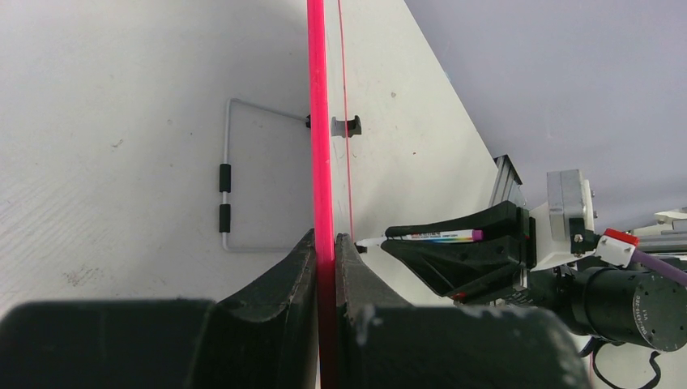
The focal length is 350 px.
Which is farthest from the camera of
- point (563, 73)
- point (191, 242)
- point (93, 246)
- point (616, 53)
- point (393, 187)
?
point (563, 73)

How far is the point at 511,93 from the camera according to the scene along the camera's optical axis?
2.236ft

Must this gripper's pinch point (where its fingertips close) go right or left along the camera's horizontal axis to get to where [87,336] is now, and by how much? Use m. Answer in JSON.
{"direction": "left", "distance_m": 0.018}

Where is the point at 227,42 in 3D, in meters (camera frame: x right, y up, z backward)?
(-0.115, 0.158, -0.351)

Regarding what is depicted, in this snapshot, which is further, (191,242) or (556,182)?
(191,242)

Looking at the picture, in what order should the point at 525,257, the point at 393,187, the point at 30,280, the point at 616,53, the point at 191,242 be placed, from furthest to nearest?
the point at 616,53, the point at 393,187, the point at 191,242, the point at 525,257, the point at 30,280

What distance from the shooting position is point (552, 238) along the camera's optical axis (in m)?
0.26

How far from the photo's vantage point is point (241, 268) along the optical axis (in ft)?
1.07

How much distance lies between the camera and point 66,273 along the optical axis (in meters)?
0.24

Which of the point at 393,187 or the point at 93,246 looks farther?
the point at 393,187

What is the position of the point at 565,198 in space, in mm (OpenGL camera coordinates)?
(158, 0, -245)

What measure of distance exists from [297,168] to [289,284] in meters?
0.31

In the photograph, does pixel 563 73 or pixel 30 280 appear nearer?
pixel 30 280

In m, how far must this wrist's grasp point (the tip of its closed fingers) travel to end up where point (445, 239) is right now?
0.20

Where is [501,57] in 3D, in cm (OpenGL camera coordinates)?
(29.5, 26.2, -64.3)

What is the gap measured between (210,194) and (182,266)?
6.7cm

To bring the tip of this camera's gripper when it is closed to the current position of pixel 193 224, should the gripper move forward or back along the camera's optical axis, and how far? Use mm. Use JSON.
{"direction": "forward", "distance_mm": 153}

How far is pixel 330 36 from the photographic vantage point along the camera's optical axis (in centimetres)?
46.0

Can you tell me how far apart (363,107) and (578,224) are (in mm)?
315

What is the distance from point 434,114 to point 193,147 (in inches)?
17.21

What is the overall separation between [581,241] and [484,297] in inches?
3.90

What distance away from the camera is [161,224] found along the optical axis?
285 millimetres

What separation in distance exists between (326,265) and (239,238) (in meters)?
0.24

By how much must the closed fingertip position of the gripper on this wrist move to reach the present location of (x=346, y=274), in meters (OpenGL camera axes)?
(0.006, -0.003, 0.055)

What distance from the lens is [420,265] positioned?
0.34 meters

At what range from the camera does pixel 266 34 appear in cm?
38.7

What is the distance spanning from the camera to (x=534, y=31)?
0.59m
